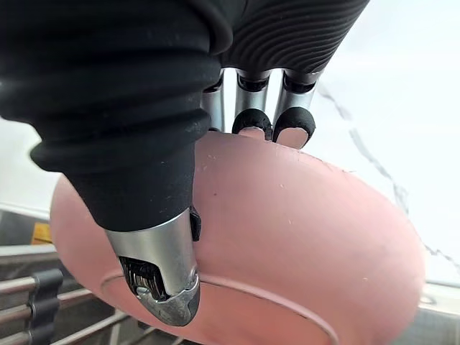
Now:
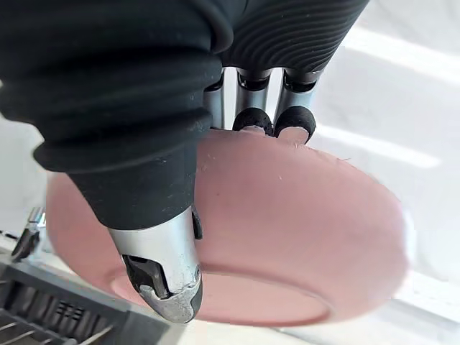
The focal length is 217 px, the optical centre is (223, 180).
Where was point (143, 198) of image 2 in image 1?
on the gripper
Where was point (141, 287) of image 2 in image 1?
on the gripper
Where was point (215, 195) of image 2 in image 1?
moved
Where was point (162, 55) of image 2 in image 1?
on the gripper
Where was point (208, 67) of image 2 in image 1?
on the gripper
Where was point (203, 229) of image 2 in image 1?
moved
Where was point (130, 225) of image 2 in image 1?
on the gripper
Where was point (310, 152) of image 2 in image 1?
moved
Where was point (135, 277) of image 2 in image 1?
on the gripper
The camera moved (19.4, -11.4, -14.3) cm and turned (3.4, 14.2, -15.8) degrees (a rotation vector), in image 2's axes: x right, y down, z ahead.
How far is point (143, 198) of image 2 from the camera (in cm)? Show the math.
Same point in image 1: it moves with the camera, so can't triangulate
Depth by eye ~ 5.5 cm
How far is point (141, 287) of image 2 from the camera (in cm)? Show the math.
Same point in image 1: it moves with the camera, so can't triangulate
Depth by eye ~ 7.2 cm
